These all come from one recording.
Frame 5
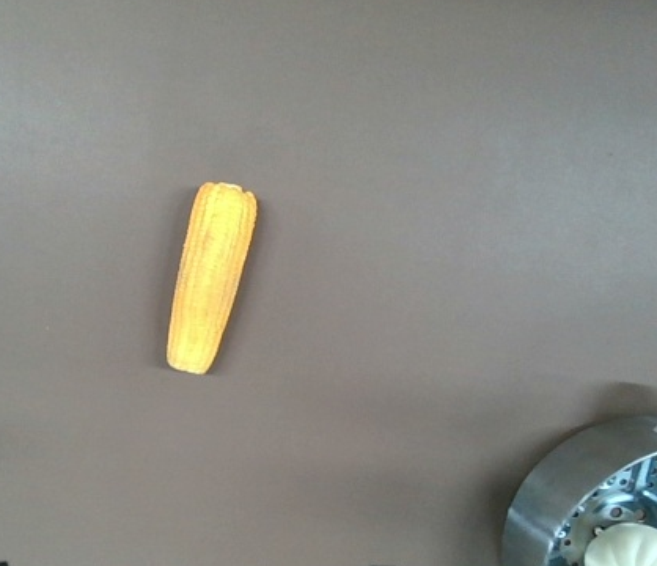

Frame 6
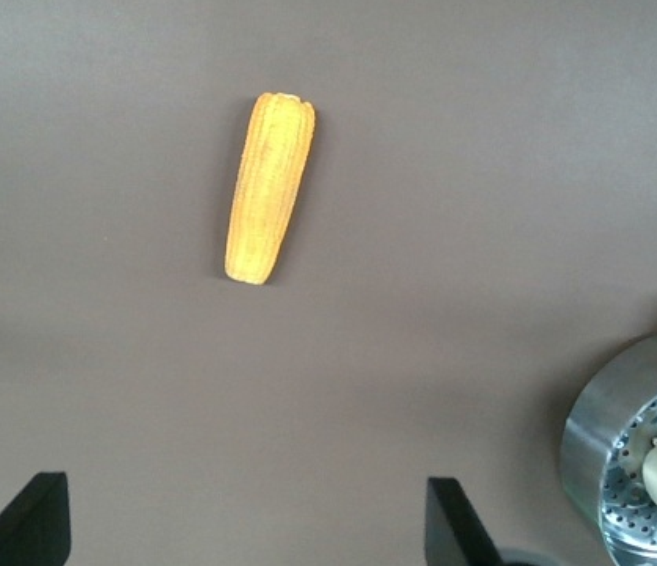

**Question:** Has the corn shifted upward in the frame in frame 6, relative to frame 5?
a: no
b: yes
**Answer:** b

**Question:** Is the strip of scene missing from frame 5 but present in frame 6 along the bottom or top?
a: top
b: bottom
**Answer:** b

